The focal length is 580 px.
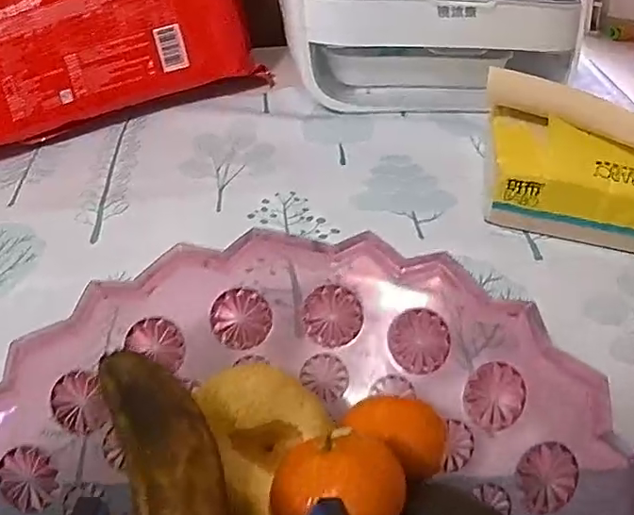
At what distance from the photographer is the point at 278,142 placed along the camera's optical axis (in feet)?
1.508

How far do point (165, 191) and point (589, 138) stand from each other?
11.98 inches

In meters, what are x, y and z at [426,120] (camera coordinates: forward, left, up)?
(0.481, -0.096, 0.118)

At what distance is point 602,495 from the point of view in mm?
184

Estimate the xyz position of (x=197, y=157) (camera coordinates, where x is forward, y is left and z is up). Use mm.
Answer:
(451, 93, 82)

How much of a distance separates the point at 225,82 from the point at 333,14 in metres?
0.168

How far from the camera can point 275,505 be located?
17.2 cm

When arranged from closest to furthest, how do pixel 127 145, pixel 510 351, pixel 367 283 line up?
pixel 510 351 < pixel 367 283 < pixel 127 145

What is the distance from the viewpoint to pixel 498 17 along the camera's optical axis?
16.25 inches

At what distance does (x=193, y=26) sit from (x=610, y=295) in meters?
0.393

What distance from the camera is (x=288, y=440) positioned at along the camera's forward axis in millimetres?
208

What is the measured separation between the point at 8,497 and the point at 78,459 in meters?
0.037

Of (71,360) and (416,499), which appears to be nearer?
(416,499)

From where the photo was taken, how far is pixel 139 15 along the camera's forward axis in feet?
1.500

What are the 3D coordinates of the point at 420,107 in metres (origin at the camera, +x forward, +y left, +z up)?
(0.489, -0.093, 0.132)

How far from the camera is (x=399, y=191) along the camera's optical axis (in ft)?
1.339

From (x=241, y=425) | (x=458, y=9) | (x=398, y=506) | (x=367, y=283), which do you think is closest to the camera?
(x=398, y=506)

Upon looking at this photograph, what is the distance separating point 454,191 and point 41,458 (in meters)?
0.320

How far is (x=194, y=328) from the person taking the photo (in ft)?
0.863

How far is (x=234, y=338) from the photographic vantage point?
267mm

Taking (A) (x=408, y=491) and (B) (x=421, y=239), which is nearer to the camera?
(A) (x=408, y=491)

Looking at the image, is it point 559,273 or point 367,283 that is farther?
point 559,273

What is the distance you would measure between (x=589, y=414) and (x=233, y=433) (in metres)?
0.140
